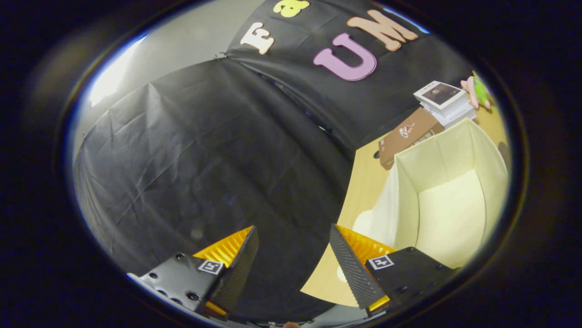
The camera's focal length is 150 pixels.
1. In this photo, does point (239, 94) lie less than 280 millimeters from the point the shot was taken from?
no
2. Please verify whether the lens is less than 1000 millimeters from point (376, 160).
yes
3. Determine the distance from point (376, 160) to point (239, 94). I need it in mm. Digits only.
812
4. Give the depth of point (257, 116) relative to the camera. I need it in mm. Digits only.
704
5. Please compute the straight-line distance between point (213, 149) and point (270, 168). I need it in mm. Digits only.
273
